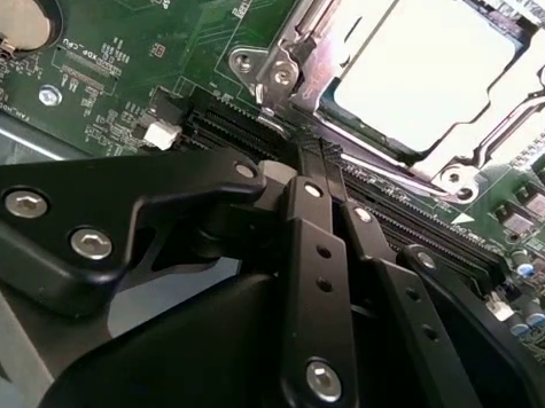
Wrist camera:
Operator: nearer the camera? pixel column 6, row 217 or the green motherboard at pixel column 126, row 56
1) the green motherboard at pixel column 126, row 56 2) pixel column 6, row 217
Robot: 2
Operator: From where this photo was taken, how far away is the cpu at pixel column 426, row 68?
1) 19.3 cm 2) 27.8 cm 3) 13.4 cm 4) 9.3 cm
Robot: 3
Operator: Which is nearer to the camera, would you say: pixel column 240, row 401 or pixel column 417, row 34?
1) pixel column 240, row 401 2) pixel column 417, row 34
Robot: 1
Operator: Camera distance of pixel column 191, row 57?
1) 28.4 cm 2) 14.6 cm
Robot: 2
